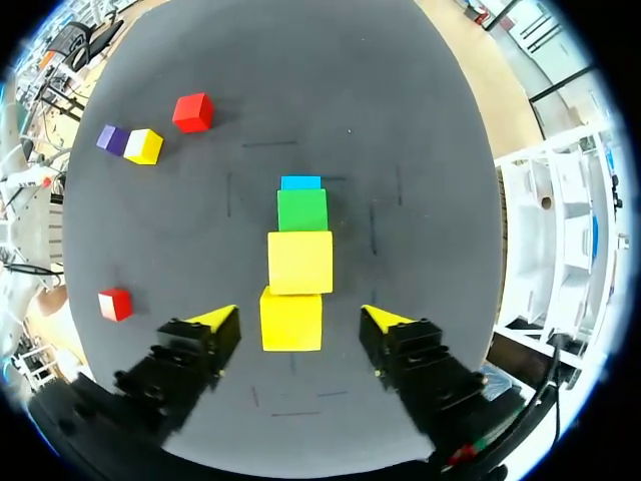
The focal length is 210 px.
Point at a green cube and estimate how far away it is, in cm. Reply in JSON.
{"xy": [301, 209], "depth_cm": 12.8}
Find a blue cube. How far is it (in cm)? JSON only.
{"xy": [298, 182], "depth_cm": 15.7}
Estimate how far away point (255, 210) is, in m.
0.184
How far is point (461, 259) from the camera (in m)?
0.197
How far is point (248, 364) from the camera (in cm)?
18.3
